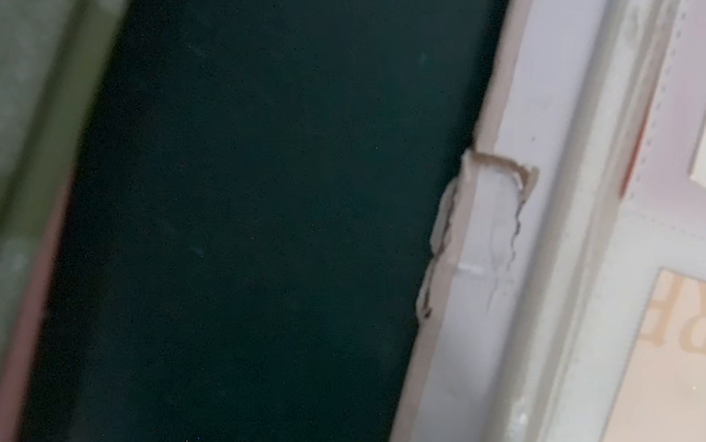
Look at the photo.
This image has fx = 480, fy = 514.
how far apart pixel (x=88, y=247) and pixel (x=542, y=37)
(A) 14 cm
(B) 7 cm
(B) 7 cm
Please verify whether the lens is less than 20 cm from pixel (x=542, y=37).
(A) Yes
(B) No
(A) Yes
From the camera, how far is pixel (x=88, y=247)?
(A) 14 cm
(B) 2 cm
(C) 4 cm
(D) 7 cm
(D) 7 cm
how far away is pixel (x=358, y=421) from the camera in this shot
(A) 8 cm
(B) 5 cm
(A) 8 cm
